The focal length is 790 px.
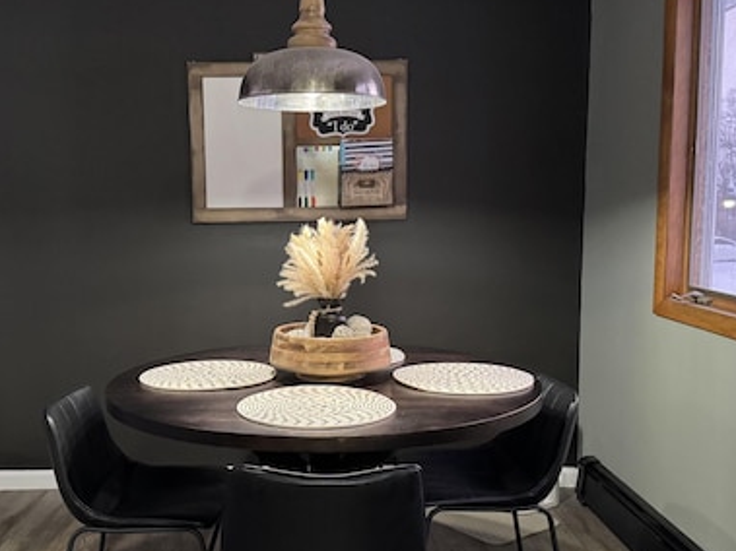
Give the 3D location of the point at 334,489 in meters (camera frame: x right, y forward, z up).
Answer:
(-0.07, 1.60, -0.44)

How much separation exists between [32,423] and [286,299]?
1.29m

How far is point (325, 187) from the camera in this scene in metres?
3.47

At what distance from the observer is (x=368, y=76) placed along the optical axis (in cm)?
212

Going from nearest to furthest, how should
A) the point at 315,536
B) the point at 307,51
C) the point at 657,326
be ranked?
the point at 315,536
the point at 307,51
the point at 657,326

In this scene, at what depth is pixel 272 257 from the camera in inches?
138

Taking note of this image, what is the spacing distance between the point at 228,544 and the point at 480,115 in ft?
7.83

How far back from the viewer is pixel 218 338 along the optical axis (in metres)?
3.52

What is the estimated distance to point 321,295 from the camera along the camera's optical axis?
7.43ft

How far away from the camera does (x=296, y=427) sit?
1.78 metres

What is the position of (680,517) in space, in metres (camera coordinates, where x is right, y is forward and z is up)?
(1.05, 2.74, -0.82)

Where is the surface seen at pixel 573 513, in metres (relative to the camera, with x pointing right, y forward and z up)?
(0.86, 3.40, -1.01)

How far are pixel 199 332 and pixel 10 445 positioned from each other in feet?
3.31

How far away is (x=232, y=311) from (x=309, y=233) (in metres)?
1.35

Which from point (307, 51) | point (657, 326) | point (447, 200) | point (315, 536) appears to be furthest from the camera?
point (447, 200)

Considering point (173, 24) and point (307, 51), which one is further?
point (173, 24)

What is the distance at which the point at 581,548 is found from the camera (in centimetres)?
304

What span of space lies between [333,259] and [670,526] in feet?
5.13

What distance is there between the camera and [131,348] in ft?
11.4

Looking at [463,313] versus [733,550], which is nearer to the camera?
[733,550]

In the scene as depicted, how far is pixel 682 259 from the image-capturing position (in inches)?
112

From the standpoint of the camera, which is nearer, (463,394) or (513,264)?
(463,394)

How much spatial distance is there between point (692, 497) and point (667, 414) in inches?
12.2
